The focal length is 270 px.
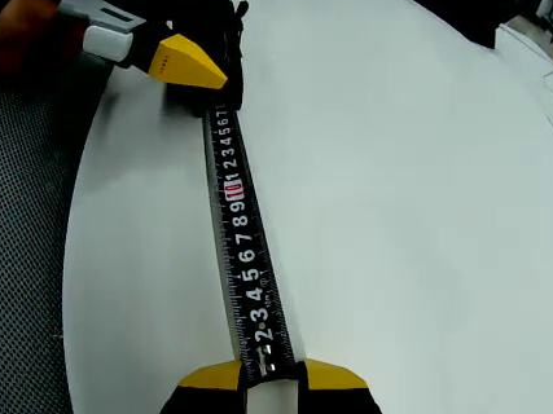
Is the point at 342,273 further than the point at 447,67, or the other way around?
the point at 447,67

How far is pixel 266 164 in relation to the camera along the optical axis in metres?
0.175

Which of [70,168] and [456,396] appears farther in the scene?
[70,168]

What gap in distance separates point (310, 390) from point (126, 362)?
0.341ft

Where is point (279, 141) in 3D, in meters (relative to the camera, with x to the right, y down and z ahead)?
(0.002, -0.045, 0.184)

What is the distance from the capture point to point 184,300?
0.134 metres

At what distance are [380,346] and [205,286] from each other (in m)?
0.098

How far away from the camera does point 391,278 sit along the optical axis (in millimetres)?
140

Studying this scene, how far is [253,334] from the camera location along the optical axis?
10.7 centimetres

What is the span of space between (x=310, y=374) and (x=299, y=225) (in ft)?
0.277

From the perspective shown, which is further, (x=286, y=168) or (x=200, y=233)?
(x=286, y=168)

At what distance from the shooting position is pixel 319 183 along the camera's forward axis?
0.169 meters

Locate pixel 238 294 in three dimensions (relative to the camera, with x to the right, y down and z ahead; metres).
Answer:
(-0.017, 0.039, 0.118)

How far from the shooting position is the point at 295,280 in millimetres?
140

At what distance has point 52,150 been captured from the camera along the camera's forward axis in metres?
0.182

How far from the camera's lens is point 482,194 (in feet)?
0.550

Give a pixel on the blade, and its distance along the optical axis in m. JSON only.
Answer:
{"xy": [242, 246], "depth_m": 0.133}

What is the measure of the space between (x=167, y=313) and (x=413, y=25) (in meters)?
0.464
